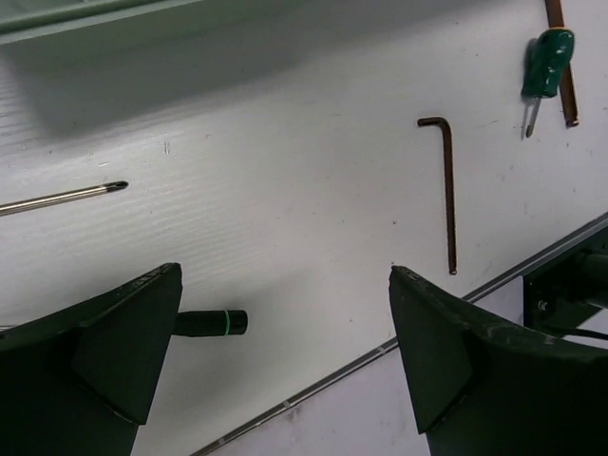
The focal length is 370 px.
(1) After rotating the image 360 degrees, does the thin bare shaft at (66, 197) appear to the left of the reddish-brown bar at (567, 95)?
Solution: Yes.
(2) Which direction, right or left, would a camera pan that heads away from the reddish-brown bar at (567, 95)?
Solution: Left.
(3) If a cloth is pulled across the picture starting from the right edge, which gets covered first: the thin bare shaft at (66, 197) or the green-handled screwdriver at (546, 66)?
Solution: The green-handled screwdriver.
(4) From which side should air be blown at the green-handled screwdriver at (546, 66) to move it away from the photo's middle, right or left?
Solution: Left.
